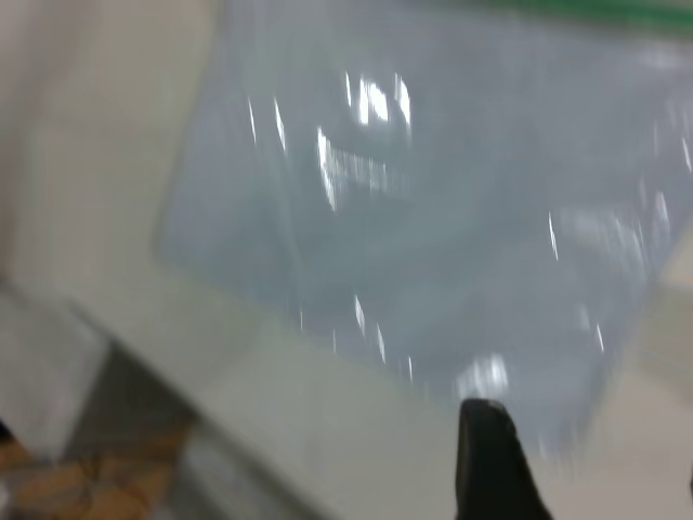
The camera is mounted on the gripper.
how far the spot at pixel (475, 43) from the bag at (433, 195)
I need it in cm. Answer in JSON.
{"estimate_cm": 8.3}
how far the spot at pixel (631, 313) from the spot at pixel (585, 406)
I need it in cm. Answer in JSON.
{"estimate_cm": 5.3}
how far the spot at pixel (605, 155) from the spot at pixel (287, 72)
I need it in cm. Answer in JSON.
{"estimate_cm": 20.1}
